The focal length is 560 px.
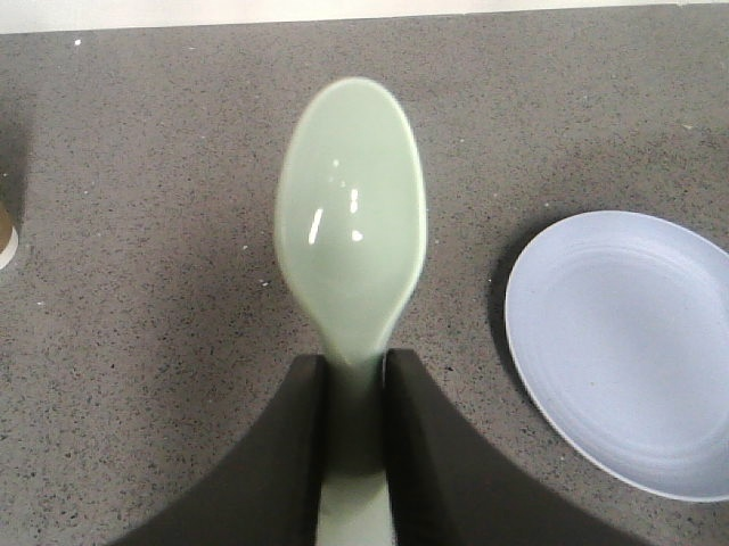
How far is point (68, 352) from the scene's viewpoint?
40.6 cm

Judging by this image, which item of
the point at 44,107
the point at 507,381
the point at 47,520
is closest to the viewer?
the point at 47,520

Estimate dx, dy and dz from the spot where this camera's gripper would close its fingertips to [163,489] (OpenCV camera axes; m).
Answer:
(-0.123, 0.124, 0.246)

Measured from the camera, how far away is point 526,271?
443 millimetres

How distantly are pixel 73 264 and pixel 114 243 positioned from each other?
0.033m

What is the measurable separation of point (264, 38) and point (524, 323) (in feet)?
1.290

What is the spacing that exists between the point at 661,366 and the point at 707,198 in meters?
0.197

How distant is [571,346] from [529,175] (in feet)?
0.561

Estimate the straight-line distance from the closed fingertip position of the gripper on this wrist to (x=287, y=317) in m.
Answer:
0.318

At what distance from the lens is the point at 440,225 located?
489mm

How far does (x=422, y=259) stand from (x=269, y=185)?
388 mm

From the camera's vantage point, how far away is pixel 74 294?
429mm

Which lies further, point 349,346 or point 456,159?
point 456,159

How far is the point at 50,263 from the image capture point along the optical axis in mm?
440

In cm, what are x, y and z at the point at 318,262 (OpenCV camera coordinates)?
(-0.7, 0.2, 11.7)

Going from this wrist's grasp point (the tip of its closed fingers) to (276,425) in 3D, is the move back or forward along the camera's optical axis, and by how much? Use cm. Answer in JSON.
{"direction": "back", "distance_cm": 3.4}

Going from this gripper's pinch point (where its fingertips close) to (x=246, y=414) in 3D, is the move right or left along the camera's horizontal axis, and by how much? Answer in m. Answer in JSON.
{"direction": "left", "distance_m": 0.075}

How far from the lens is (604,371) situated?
0.424 m

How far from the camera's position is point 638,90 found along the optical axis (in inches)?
23.63

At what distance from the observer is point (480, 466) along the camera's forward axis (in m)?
0.076

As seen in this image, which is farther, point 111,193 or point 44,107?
point 44,107

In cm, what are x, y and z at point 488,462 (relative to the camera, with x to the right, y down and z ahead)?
(1.8, 2.9, 7.7)

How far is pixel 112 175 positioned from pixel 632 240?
0.443 metres

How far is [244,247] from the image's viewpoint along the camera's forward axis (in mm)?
462

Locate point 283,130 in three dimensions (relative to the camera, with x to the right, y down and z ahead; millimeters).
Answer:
(-67, -113, 530)

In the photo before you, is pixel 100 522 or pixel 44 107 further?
pixel 44 107

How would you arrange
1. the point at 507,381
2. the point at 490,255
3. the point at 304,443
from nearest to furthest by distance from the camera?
the point at 304,443
the point at 507,381
the point at 490,255
